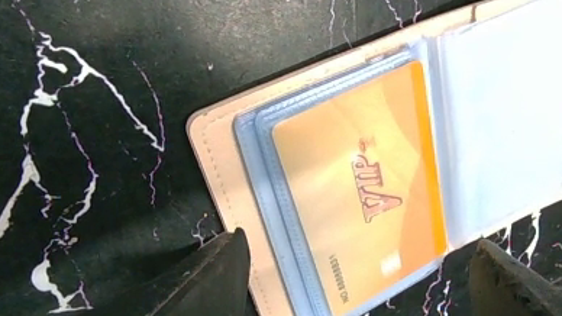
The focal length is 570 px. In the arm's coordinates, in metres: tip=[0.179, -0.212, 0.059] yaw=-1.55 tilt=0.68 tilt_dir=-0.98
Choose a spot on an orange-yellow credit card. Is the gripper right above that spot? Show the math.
Orange-yellow credit card: pixel (355, 152)
Going straight down, the gripper lands at: (291, 187)
Error right in the picture ≈ 0.023 m
Error up in the picture ≈ 0.006 m
Picture right, in the arm's axes = (cos(yaw), sin(yaw)) = (cos(-1.55), sin(-1.55)) = (0.021, -1.000)
Picture up, in the arm's axes = (-sin(yaw), cos(yaw)) = (1.000, 0.021)
Move = error right · picture right + error up · picture up = 0.023 · (0.021, -1.000) + 0.006 · (1.000, 0.021) = (0.006, -0.023) m
New position = tip + move = (0.179, -0.212) + (0.006, -0.023) = (0.185, -0.235) m
Distance to move = √(0.006² + (-0.023)²) = 0.024 m
Lined up (within 0.02 m)? 0.024 ≥ 0.02, so no
